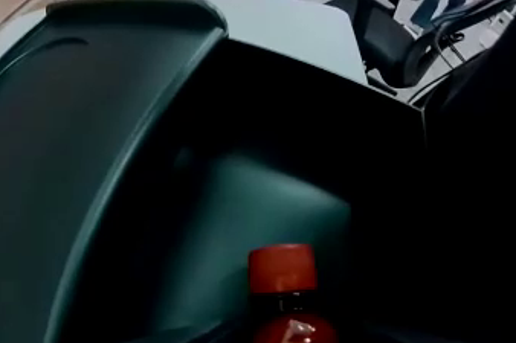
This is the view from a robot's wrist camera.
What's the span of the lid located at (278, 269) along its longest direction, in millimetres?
about 25 mm

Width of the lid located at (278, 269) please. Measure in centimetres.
about 1.8 cm

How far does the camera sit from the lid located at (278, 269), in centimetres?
about 8.4 cm

